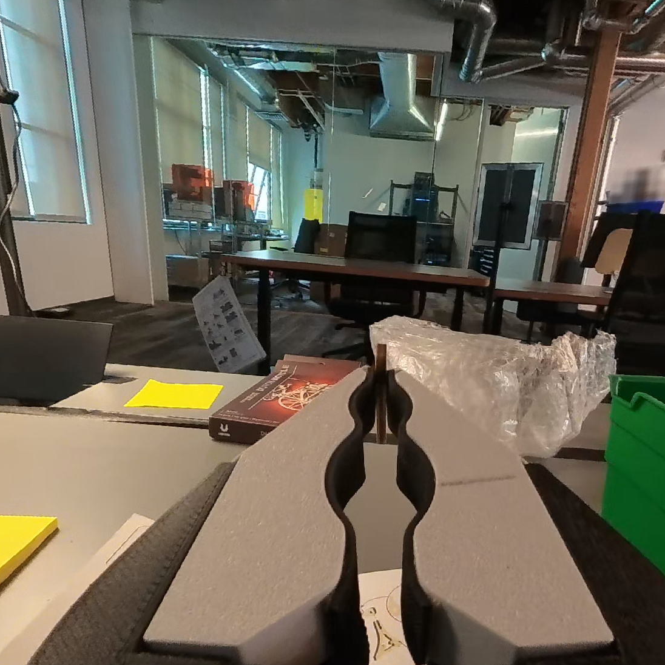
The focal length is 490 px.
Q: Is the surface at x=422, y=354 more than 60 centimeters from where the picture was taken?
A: No.
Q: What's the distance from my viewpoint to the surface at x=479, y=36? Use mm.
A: Approx. 4719 millimeters.
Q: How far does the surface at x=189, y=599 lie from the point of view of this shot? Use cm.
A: Approx. 6.7 centimeters.
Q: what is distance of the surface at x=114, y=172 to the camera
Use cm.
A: Approx. 534.4 centimeters.
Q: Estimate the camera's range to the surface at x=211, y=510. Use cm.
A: Approx. 8.4 centimeters.
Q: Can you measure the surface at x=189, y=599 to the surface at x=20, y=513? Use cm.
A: Approx. 29.2 centimeters.
